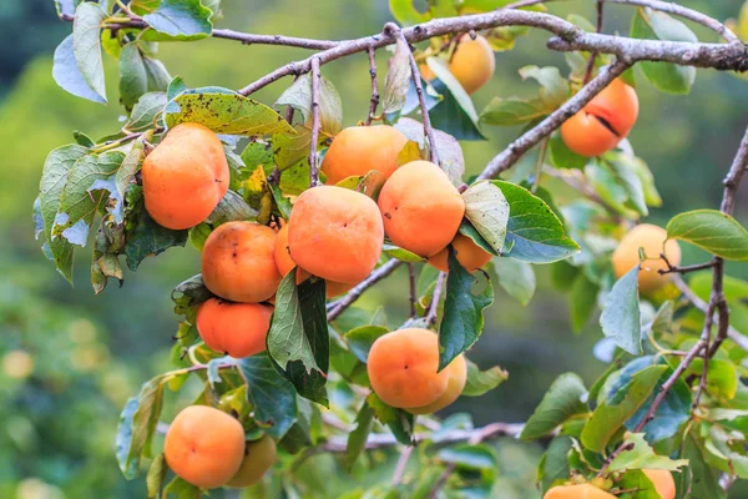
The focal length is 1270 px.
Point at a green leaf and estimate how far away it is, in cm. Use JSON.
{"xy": [52, 202], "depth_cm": 89.8}
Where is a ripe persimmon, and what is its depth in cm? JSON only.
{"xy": [185, 176], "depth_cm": 85.9}
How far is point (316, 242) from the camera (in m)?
0.834
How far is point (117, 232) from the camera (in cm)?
90.2
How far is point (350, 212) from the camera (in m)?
0.831
